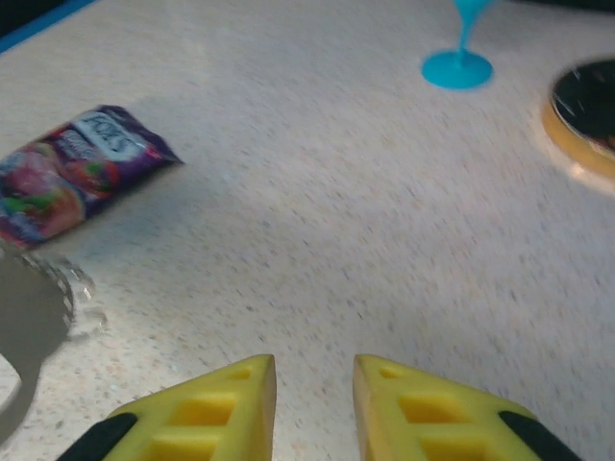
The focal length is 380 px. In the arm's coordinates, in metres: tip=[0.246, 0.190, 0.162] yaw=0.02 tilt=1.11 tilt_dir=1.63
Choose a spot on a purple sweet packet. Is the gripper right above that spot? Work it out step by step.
Purple sweet packet: at (59, 180)
Going straight down, the gripper lands at: (337, 454)
Offset right in the picture ≈ -0.234 m
Offset up in the picture ≈ 0.211 m
Picture right, in the arm's axes = (cos(yaw), sin(yaw)) = (cos(0.02), sin(0.02)) = (1.000, 0.020)
Picture up, in the arm's axes = (-sin(yaw), cos(yaw)) = (-0.020, 1.000)
Move = offset right · picture right + offset up · picture up = -0.234 · (1.000, 0.020) + 0.211 · (-0.020, 1.000) = (-0.238, 0.206) m
New position = tip + move = (0.246, 0.190) + (-0.238, 0.206) = (0.008, 0.396) m
Length of the move = √((-0.238)² + 0.206²) = 0.315 m
Lined up (within 0.02 m)? 0.315 ≥ 0.02, so no
